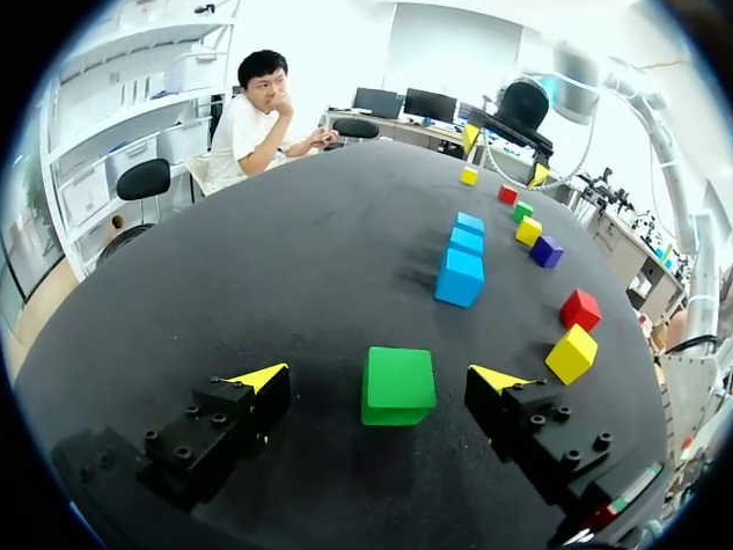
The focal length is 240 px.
Operator: What is the depth value of the glossy green cube at column 398, row 385? Tell me briefly.
Robot: Somewhere near 9.9 cm.
Operator: distance from camera to pixel column 322, row 454? Tell me briefly.
Robot: 9.3 cm from the camera.
Operator: From the camera, how far is pixel column 416, row 239? Tell me briefly.
Robot: I'd say 25.2 cm.
Operator: Does pixel column 444, row 376 appear closer to the camera than pixel column 367, row 385 in this picture? True or false?
Robot: False.
Operator: Report the point-to-point distance between the glossy green cube at column 398, row 385 and pixel column 367, row 385. Tell me briefly.
Robot: About 1.4 cm.
